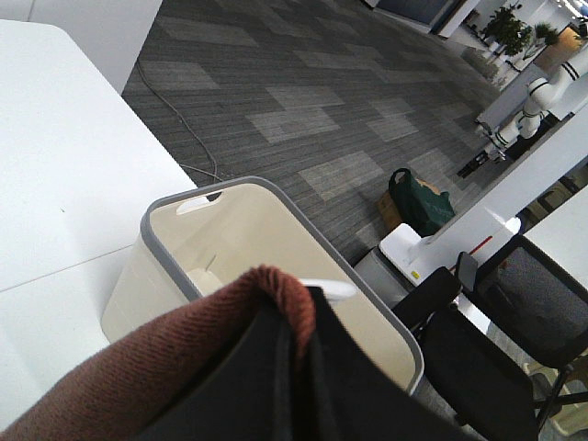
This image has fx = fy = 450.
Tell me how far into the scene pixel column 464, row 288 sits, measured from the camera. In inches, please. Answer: 55.8
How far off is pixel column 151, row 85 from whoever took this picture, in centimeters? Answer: 249.5
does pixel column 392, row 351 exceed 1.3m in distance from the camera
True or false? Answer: False.
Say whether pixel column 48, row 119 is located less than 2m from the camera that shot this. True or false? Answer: True.
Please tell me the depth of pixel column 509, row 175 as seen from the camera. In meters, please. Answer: 1.854
